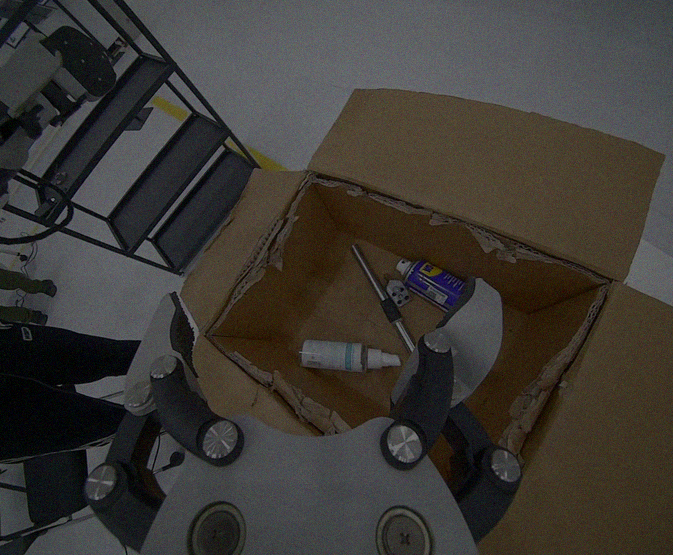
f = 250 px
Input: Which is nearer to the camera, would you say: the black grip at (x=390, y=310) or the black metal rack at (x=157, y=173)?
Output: black grip
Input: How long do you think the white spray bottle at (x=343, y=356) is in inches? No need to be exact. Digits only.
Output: 5
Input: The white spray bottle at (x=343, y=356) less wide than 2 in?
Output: Yep
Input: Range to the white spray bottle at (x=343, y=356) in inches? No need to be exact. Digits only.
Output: 13
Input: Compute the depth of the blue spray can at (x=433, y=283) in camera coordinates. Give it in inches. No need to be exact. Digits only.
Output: 13
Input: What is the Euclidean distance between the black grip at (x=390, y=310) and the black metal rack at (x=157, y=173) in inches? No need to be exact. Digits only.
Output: 54
